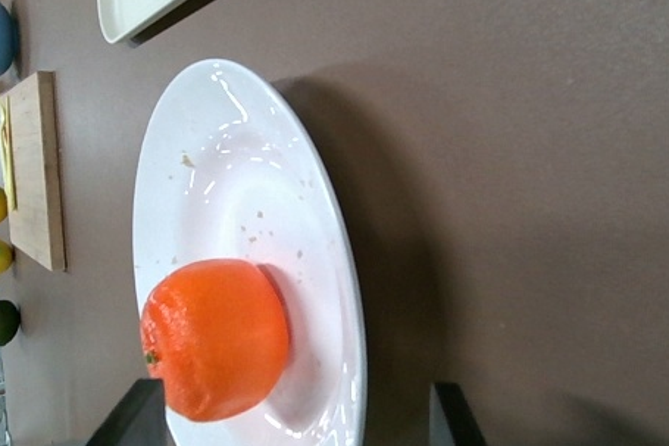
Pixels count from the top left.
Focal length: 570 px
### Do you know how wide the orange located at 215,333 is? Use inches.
Just about 2.6 in.

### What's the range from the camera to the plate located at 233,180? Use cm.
Around 30.5 cm.

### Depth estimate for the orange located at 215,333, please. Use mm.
It's about 250 mm away.

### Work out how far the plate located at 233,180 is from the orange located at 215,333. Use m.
Around 0.088 m.

